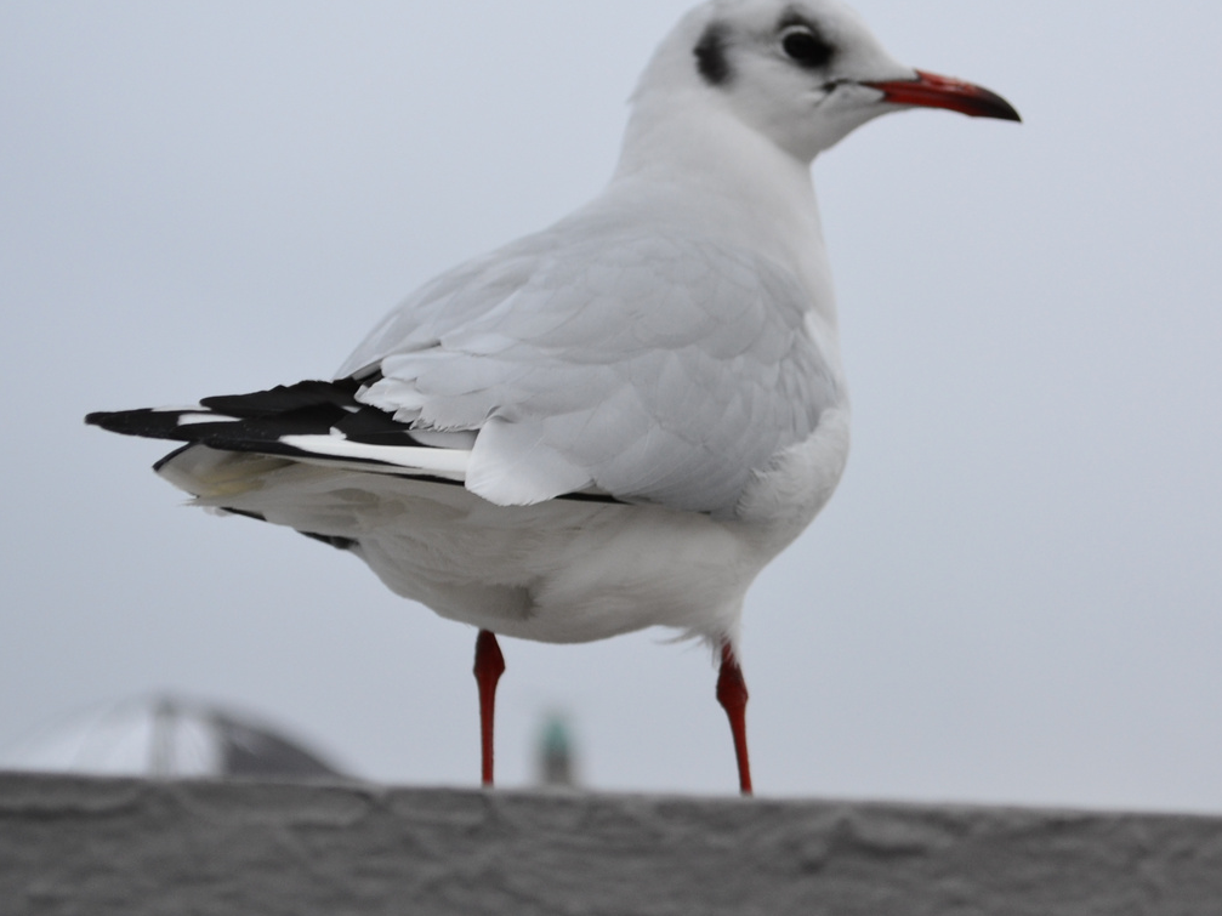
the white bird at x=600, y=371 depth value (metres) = 0.740
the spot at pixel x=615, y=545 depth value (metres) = 0.748
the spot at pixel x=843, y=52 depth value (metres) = 0.943
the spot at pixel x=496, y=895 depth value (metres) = 0.562
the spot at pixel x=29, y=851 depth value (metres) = 0.552
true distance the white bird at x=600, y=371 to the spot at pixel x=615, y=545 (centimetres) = 5.1
